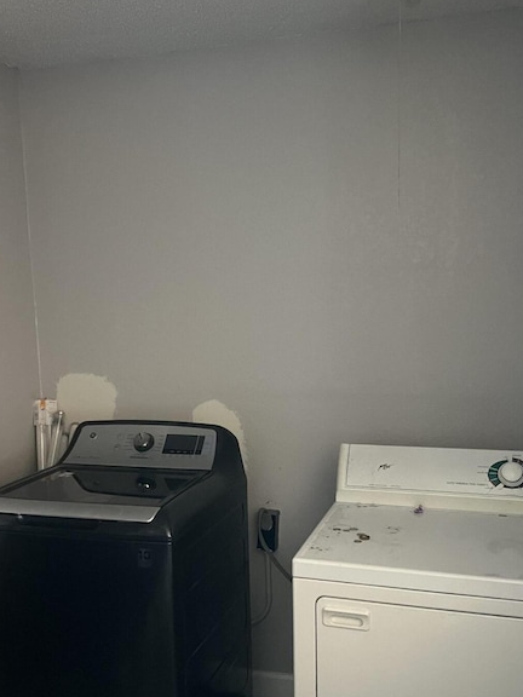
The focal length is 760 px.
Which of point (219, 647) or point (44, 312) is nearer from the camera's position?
point (219, 647)

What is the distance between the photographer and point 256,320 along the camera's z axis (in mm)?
2388

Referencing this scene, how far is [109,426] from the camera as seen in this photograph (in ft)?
7.75

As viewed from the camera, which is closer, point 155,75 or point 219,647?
point 219,647

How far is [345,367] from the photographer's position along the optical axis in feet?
7.63

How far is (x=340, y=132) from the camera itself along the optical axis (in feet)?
7.51

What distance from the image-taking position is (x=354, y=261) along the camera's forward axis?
2301mm

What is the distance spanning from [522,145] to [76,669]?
1.79 m

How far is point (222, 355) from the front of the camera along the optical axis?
95.4 inches

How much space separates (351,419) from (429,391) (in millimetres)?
247

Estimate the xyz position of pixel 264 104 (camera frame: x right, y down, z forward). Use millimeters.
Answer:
(7, -731, 2343)

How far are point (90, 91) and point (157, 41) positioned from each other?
32cm

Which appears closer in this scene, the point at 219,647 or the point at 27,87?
the point at 219,647

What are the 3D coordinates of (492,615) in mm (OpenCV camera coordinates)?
(465, 539, 1514)

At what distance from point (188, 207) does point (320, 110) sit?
49 centimetres

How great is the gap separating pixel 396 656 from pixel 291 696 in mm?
980

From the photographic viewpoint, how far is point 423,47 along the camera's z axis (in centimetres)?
221

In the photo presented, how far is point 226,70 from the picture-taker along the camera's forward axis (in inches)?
92.9

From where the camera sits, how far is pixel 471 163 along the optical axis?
86.3 inches

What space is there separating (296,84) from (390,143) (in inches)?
13.2

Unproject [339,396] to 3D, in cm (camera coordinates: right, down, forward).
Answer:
(24, 15, 234)
